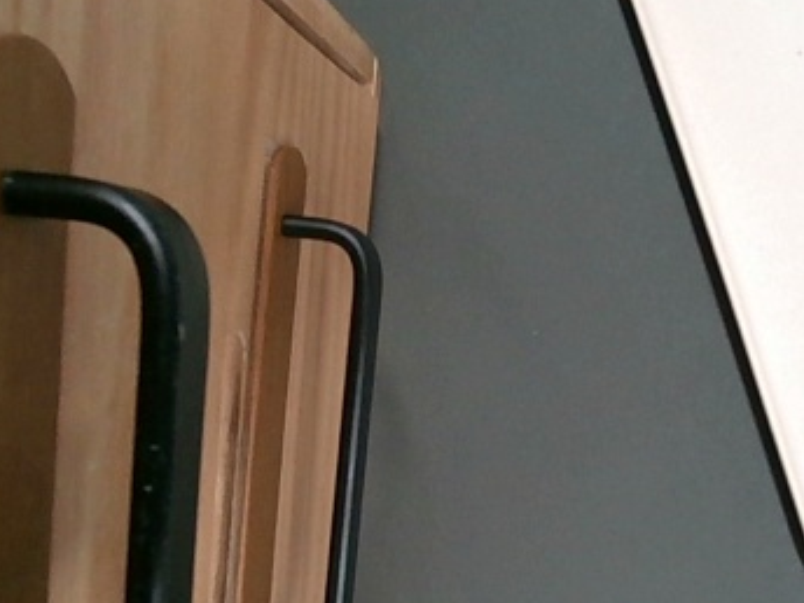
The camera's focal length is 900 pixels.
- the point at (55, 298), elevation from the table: 25.5 centimeters
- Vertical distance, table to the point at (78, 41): 24.9 centimeters
